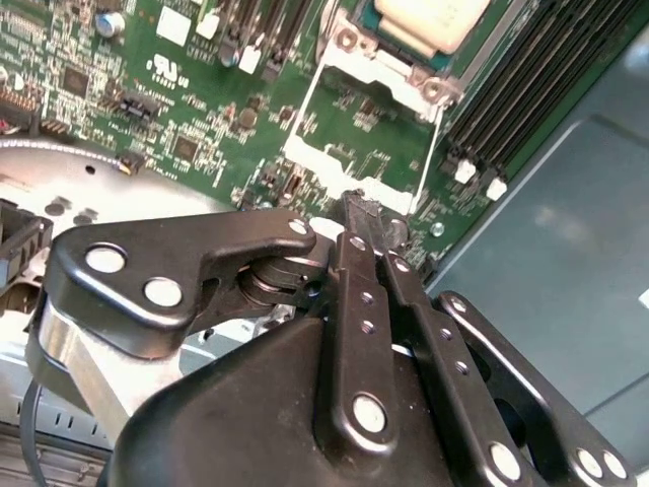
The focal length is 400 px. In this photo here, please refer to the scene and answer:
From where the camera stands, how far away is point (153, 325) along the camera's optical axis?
6.5 centimetres

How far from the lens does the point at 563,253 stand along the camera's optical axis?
0.170 m

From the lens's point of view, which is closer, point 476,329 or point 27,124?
point 476,329

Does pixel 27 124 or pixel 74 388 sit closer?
pixel 74 388

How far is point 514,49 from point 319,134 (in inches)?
3.86

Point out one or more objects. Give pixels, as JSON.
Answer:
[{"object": "cpu cover", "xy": [331, 165]}]

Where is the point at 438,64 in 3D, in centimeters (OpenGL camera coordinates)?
(5.2, 8.0, -18.1)

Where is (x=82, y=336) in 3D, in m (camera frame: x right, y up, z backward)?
(-0.041, -0.016, -0.068)

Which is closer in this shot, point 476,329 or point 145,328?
point 145,328

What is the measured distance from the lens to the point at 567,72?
18.6 cm

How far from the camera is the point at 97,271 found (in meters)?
0.067

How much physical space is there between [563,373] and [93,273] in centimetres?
15.7

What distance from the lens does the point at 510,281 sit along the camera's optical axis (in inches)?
7.54

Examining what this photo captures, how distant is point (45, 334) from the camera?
0.073 meters

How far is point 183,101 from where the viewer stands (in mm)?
198

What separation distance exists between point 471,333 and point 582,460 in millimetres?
37

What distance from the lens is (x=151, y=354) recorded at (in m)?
0.069

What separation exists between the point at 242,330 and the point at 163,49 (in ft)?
0.441
